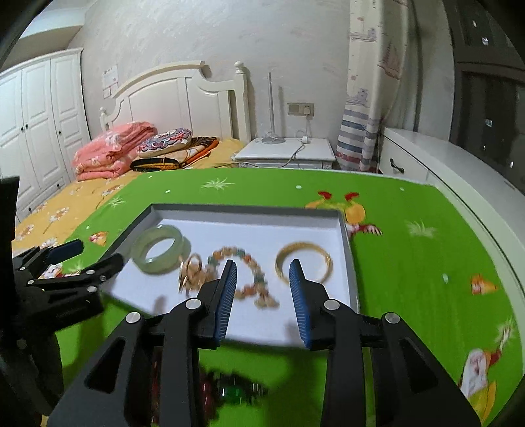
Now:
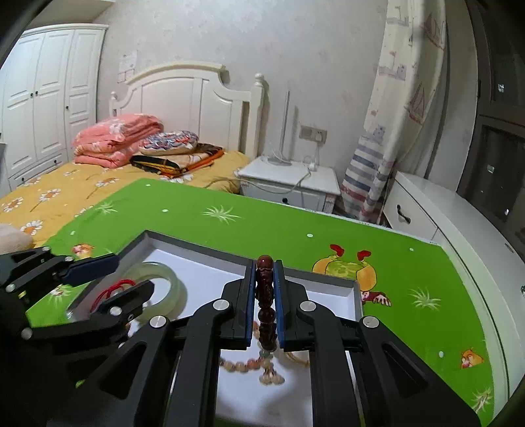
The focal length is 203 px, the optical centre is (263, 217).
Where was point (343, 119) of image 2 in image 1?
[327, 89]
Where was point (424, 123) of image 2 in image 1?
[401, 78]
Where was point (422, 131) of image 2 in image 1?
[402, 86]
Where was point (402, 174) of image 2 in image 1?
[389, 129]
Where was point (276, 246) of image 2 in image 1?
[269, 198]
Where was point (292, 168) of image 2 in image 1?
[286, 143]
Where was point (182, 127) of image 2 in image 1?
[175, 126]
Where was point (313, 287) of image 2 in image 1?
[302, 222]
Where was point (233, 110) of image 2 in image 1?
[220, 100]
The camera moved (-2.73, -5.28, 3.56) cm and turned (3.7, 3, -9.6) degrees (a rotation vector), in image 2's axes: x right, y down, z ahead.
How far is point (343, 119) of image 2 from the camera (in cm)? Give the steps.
In image 1: (327, 89)
Lens distortion: too large to triangulate
Estimated depth ≈ 109.4 cm
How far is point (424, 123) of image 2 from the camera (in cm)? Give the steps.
In image 1: (401, 78)
Lens distortion: too large to triangulate
Estimated depth ≈ 55.5 cm
